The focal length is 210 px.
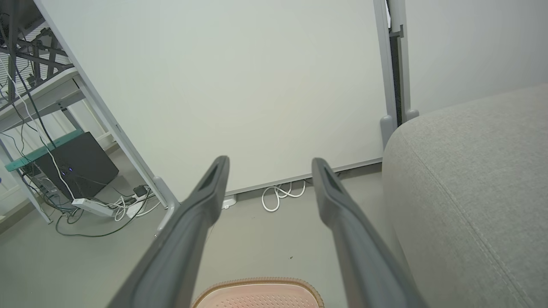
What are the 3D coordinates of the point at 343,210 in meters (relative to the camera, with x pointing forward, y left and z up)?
(0.075, -0.026, -0.021)

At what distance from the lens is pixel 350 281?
0.202 ft

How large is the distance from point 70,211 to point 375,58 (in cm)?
216.4

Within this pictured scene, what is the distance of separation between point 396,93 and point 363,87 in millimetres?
115

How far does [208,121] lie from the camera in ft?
2.524

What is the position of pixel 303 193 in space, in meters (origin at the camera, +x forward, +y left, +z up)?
(0.876, -0.134, -0.171)

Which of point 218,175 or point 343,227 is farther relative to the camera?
point 218,175

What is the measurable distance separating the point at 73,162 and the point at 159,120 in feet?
4.668

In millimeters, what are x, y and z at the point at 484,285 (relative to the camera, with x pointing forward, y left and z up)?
(188, -207, -128)

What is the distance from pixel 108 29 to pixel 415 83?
98.2cm

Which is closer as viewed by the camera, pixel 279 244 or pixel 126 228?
pixel 279 244

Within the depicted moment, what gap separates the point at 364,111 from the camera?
69.8 cm

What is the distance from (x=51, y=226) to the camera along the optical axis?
4.798 feet

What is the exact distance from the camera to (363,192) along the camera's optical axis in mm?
772

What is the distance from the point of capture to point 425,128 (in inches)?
15.22

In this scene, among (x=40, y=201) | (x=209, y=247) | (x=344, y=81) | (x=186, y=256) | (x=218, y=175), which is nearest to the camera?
(x=186, y=256)

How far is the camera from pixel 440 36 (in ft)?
1.850

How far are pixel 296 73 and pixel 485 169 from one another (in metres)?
0.524

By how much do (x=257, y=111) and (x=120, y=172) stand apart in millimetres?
2015

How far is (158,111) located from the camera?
30.22 inches

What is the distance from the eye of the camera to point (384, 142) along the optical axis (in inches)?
29.34

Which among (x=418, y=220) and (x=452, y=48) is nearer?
(x=418, y=220)

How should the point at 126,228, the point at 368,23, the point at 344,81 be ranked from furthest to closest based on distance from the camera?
the point at 126,228
the point at 344,81
the point at 368,23
